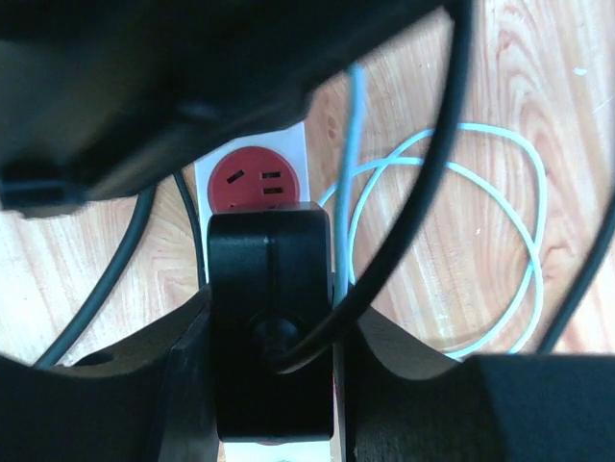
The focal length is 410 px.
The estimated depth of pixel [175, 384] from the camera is 0.073 m.
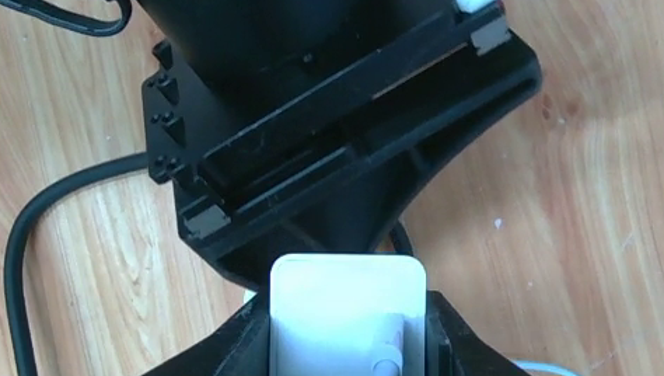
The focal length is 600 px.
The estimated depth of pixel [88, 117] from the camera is 0.270 m.
